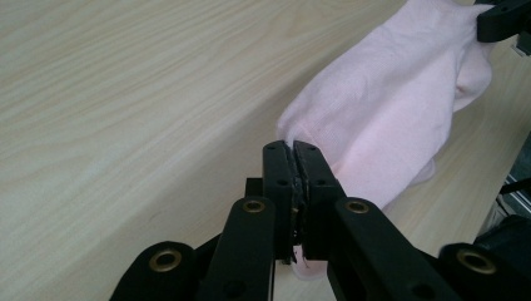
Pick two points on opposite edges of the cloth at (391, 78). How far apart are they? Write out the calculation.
True size ≈ 6.1 cm
Opposite edges: (354, 47), (450, 127)
Size in pixels = √((450 − 354)² + (127 − 47)²) = 125 px
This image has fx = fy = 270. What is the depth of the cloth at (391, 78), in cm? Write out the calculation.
Distance = focal length × true size / size in pixels = 270 × 6.1 / 125 = 13.2 cm
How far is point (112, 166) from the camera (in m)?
0.179
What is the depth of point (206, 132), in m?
0.205
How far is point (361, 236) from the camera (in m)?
0.062
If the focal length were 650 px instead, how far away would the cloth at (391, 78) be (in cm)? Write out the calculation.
Distance = focal length × true size / size in pixels = 650 × 6.1 / 125 = 31.7 cm
